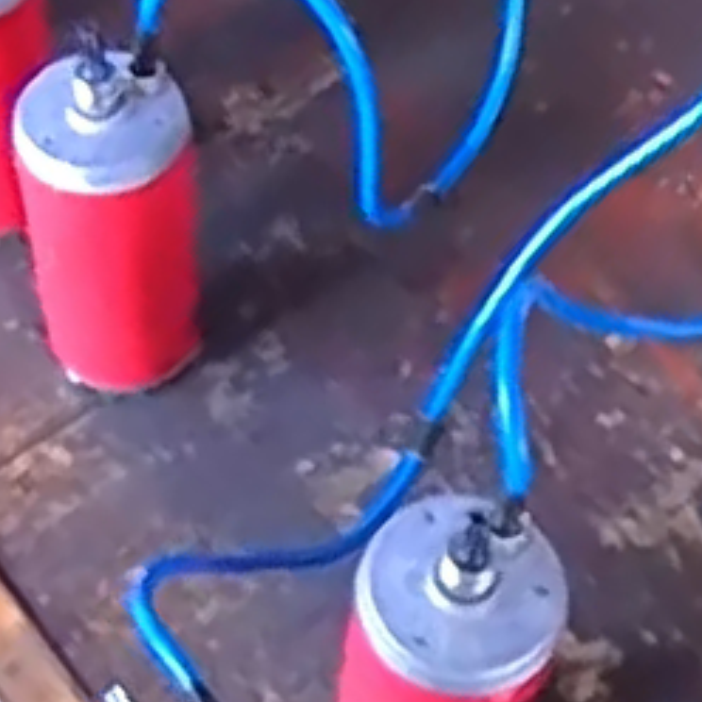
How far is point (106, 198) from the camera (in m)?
0.71
